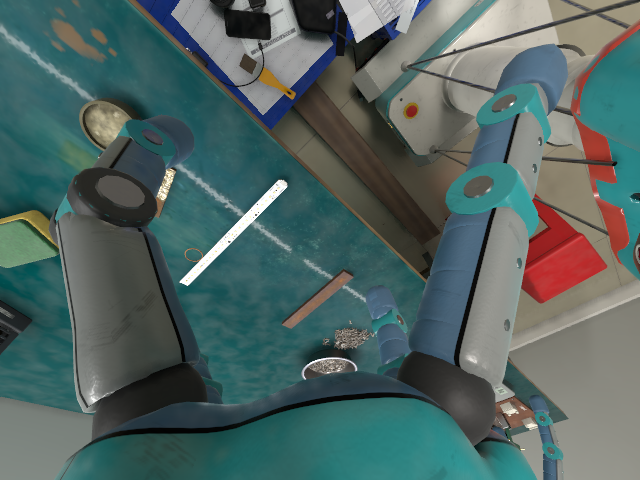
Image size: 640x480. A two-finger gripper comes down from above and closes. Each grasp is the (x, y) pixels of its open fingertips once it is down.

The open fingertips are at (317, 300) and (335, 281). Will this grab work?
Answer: No

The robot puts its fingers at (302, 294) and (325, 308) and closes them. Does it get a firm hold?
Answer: Yes

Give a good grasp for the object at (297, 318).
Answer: [[305, 295], [324, 305]]

